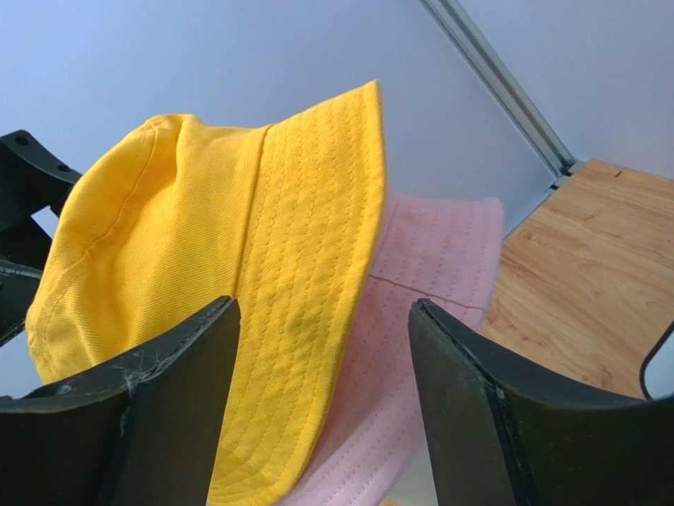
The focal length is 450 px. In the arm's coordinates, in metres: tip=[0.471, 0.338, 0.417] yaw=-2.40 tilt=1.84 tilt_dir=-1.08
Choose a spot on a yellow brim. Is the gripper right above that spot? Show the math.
Yellow brim: at (310, 263)
Going straight down, the gripper lands at: (344, 324)
Gap right in the picture ≈ -0.001 m
Gap up in the picture ≈ 0.021 m
Picture right, in the arm's axes = (cos(yaw), sin(yaw)) = (cos(-2.40), sin(-2.40)) = (-0.737, -0.675)
Picture up, in the arm's axes = (-sin(yaw), cos(yaw)) = (0.675, -0.737)
Move = gap right · picture right + gap up · picture up = -0.001 · (-0.737, -0.675) + 0.021 · (0.675, -0.737) = (0.015, -0.015) m
Goal = tip + move = (0.471, 0.338) + (0.015, -0.015) = (0.486, 0.323) m
Distance to move = √(0.015² + (-0.015)²) = 0.021 m
Lined up (within 0.02 m)? 0.021 ≥ 0.02, so no
